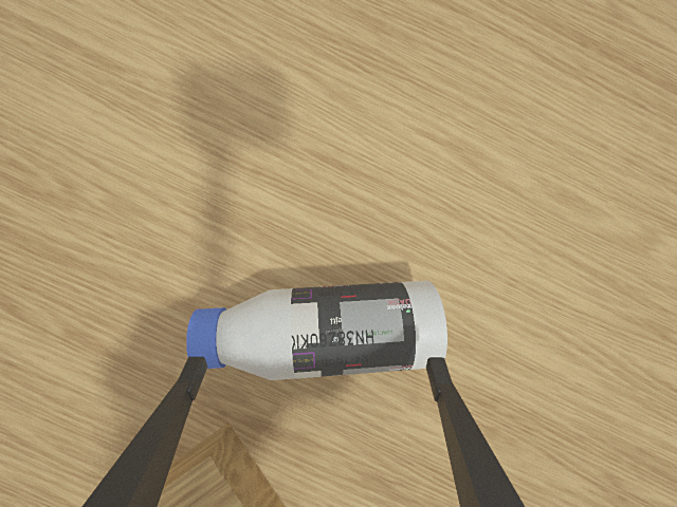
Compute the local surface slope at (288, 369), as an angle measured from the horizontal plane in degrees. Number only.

38

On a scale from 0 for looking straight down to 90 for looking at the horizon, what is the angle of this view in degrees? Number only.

5

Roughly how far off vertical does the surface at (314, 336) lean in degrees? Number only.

86

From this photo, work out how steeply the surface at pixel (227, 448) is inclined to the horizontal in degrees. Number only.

90

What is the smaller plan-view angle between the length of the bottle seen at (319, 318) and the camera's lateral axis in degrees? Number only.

3

